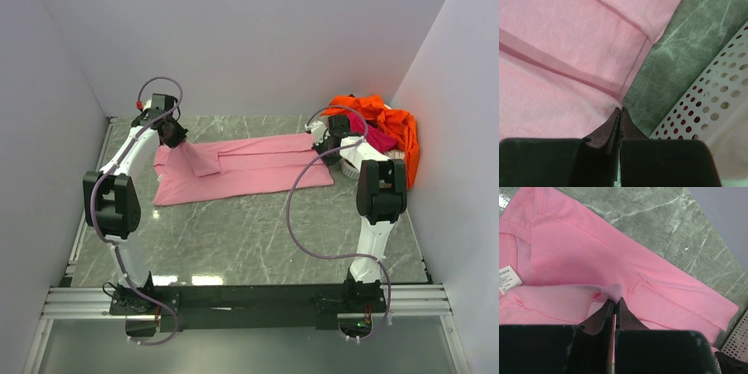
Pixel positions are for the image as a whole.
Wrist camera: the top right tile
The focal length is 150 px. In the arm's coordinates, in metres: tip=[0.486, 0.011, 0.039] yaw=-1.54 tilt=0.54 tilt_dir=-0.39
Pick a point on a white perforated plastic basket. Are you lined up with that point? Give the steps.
White perforated plastic basket: pixel (705, 112)
Where the gripper would land: (618, 105)
Error right in the image ~ 0.068 m
Error up in the image ~ 0.008 m (measured parallel to the ground, though from here the point appears below the landing spot)
Image right, in the arm's axes = (cos(yaw), sin(yaw)) = (cos(-1.54), sin(-1.54)) = (0.031, -1.000)
Image up, in the arm's axes = (-sin(yaw), cos(yaw)) = (1.000, 0.031)
Move = error right * image right + error up * image up = 0.068 * (0.031, -1.000) + 0.008 * (1.000, 0.031) = (0.010, -0.068) m
Goal = tip + move = (0.486, 0.011) + (0.010, -0.068) = (0.496, -0.057) m
Distance to move = sqrt(0.010**2 + (-0.068)**2) = 0.069 m
Lined up (within 0.02 m)? 0.069 >= 0.02, so no
